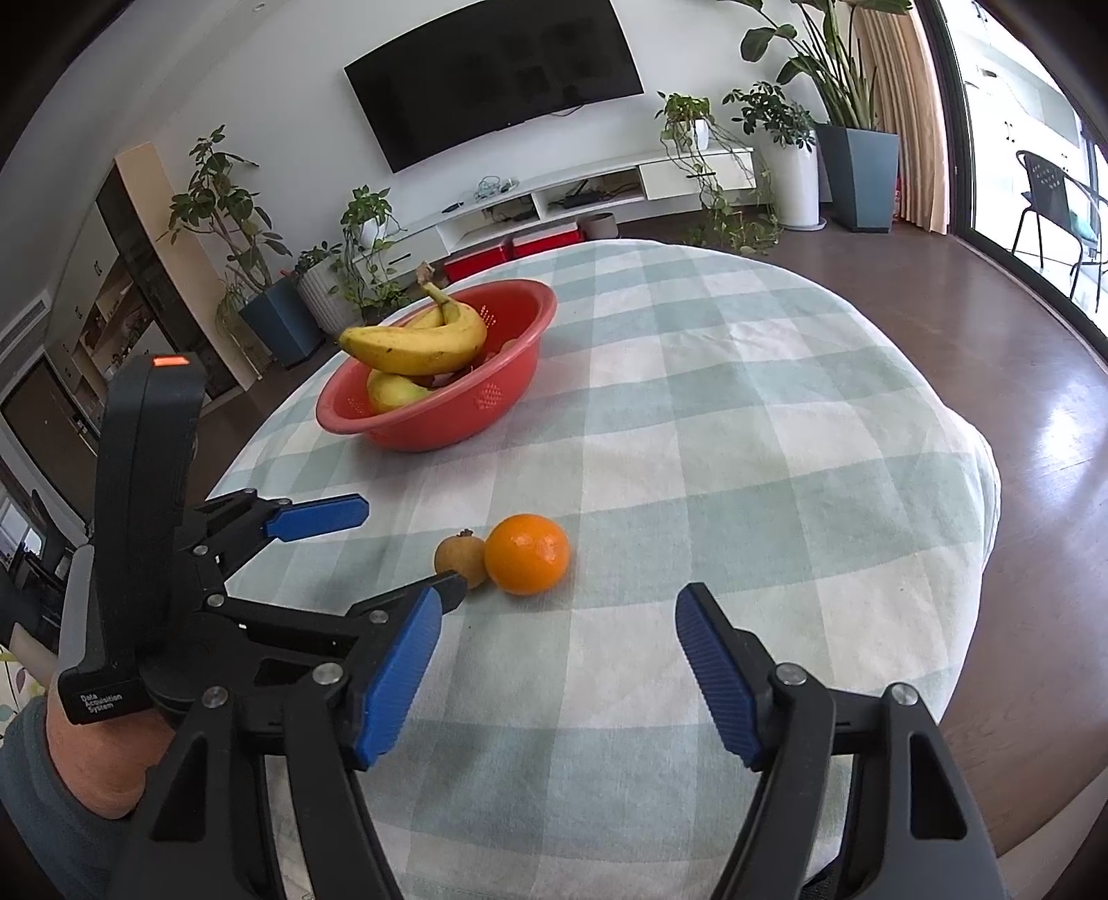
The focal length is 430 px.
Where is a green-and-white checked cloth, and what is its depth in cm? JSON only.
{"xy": [713, 420], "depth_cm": 22.6}
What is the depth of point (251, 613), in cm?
11.3
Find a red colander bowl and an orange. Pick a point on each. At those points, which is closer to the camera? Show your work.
Red colander bowl: pixel (517, 307), depth ≈ 32.5 cm
Orange: pixel (525, 548), depth ≈ 17.5 cm
Comparison: 17.5 < 32.5
Answer: orange
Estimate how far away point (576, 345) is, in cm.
32.9
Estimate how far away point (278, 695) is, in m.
0.068
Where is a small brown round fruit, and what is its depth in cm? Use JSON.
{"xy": [463, 551], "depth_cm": 19.2}
